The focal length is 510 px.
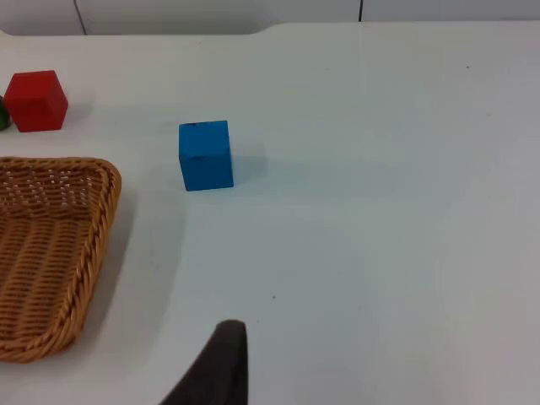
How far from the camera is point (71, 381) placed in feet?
1.325

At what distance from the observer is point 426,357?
405mm

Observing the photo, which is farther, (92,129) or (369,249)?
(92,129)

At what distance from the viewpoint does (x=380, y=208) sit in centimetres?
50.5

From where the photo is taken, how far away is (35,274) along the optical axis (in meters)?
0.454

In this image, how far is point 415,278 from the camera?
1.481 feet

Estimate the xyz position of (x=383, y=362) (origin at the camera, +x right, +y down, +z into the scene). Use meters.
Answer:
(0.089, 0.113, 0.403)

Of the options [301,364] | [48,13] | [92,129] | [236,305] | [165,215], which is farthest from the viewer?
[48,13]

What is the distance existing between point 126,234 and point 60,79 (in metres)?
0.289

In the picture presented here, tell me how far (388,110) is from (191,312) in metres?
0.333

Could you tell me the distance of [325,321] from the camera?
1.406 ft

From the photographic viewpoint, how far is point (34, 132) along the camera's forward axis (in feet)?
1.968

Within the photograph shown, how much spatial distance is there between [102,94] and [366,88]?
1.070 ft

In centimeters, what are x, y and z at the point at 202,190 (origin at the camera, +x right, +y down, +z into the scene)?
(-6.9, -2.8, 53.0)

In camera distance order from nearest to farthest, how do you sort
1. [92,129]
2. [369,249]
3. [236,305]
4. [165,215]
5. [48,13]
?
[236,305], [369,249], [165,215], [92,129], [48,13]

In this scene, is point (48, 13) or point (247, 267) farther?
point (48, 13)

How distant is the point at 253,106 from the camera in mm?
617

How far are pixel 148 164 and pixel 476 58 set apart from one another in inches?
17.02

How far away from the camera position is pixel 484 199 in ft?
1.666

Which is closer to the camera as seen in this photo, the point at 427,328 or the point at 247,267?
the point at 427,328

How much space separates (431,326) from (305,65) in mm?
387

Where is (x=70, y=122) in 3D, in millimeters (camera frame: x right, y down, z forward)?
(-234, -111, 610)
